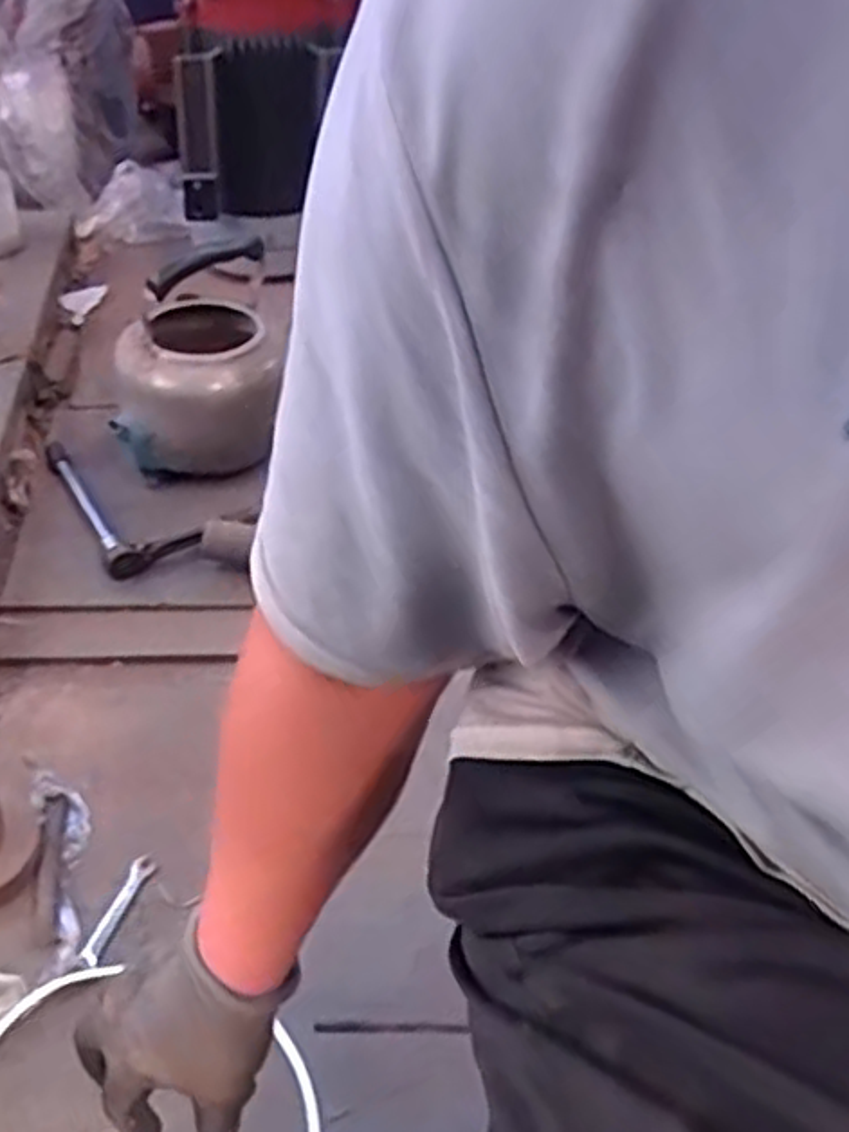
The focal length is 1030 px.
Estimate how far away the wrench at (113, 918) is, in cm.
86.5
